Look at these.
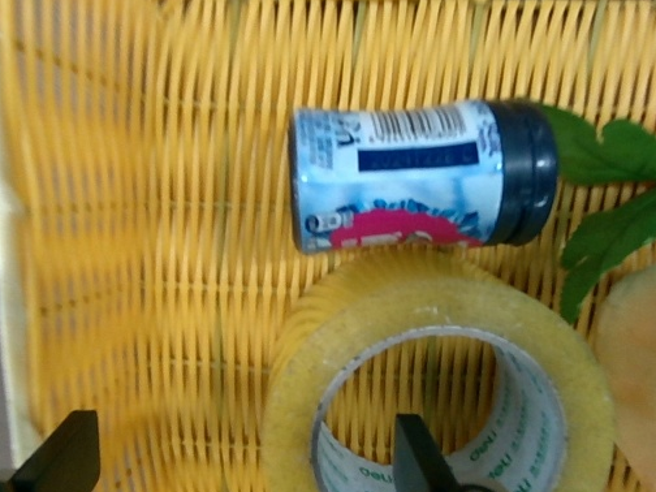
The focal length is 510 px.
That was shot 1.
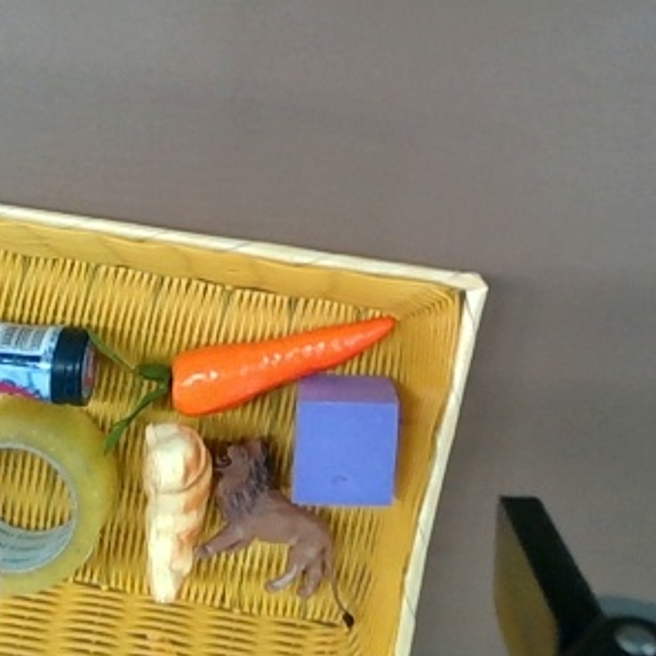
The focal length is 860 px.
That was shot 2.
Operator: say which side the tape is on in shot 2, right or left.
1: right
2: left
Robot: 2: left
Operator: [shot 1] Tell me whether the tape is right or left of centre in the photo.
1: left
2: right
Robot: 2: right
